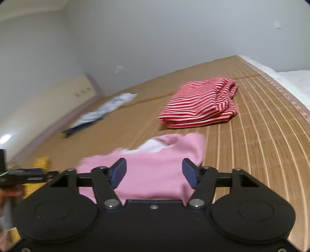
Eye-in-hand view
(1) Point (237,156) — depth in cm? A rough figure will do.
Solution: 21
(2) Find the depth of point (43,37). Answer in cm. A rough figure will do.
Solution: 137
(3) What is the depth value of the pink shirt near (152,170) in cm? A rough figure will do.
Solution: 26
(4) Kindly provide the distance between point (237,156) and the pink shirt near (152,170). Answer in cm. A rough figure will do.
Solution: 15
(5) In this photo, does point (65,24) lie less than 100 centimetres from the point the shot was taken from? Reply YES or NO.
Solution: NO.
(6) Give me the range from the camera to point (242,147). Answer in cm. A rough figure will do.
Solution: 22
